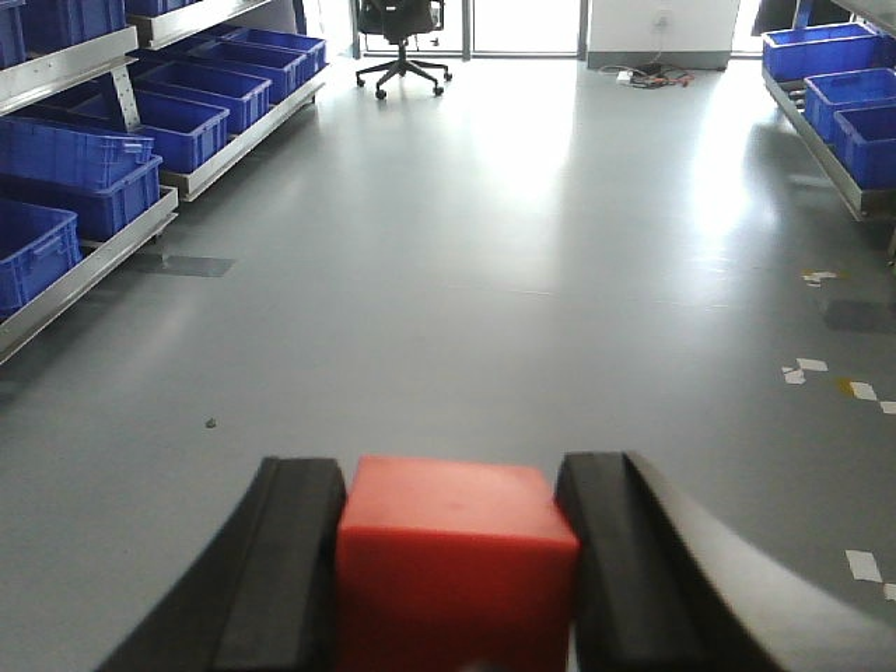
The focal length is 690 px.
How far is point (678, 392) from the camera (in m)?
1.738
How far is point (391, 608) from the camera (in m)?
0.097
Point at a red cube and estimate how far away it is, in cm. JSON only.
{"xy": [458, 552], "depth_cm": 9.4}
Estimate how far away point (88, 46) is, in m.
1.937
